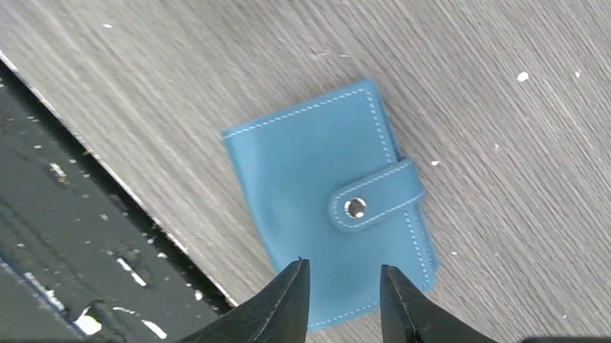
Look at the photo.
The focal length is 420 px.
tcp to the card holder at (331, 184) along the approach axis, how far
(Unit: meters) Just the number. 0.056
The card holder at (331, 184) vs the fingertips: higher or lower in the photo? higher
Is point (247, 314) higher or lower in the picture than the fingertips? lower
